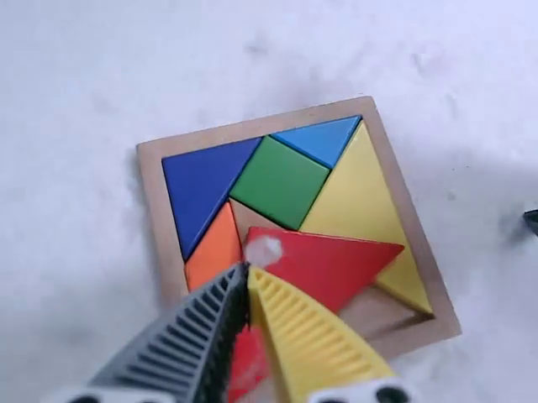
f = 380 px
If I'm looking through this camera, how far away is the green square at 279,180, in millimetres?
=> Roughly 180 millimetres.
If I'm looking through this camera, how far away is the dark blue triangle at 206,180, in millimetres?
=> Roughly 179 millimetres.
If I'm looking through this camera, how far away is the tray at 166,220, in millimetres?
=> Roughly 173 millimetres.
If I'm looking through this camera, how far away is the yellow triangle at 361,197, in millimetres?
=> Roughly 183 millimetres.
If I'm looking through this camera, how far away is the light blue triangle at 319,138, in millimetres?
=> Roughly 189 millimetres.
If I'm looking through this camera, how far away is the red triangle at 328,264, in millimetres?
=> Roughly 169 millimetres.
